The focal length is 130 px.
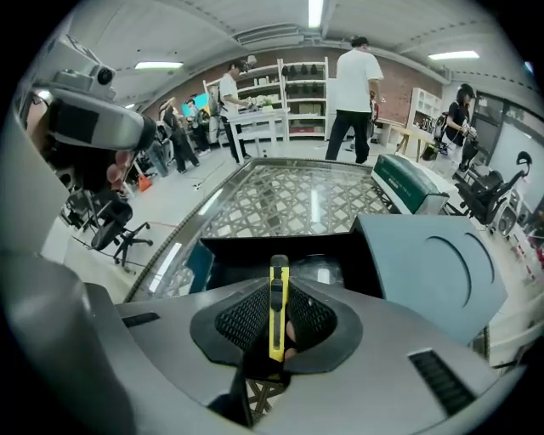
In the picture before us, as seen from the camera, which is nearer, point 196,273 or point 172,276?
point 196,273

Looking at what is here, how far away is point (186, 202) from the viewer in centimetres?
155.3

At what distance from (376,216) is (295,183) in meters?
0.226

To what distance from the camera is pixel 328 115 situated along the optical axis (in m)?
2.421

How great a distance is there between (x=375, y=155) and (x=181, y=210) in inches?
138.62

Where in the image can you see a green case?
[410, 184]

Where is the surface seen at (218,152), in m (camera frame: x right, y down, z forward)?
(-1.568, -1.678, 2.988)

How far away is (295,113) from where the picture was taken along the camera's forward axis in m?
2.723

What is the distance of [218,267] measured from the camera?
0.163 metres

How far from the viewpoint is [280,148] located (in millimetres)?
2605

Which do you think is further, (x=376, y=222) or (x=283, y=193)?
(x=283, y=193)

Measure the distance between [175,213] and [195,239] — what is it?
1.685 meters

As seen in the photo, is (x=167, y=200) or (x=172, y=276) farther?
(x=167, y=200)

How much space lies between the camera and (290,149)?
251.2 centimetres

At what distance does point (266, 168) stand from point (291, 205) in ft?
0.623

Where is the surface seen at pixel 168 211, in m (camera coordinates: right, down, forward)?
(-1.515, -0.061, 1.469)

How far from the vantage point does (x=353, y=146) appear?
238.8cm

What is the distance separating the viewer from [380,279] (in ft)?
0.244

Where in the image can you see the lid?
(429, 268)
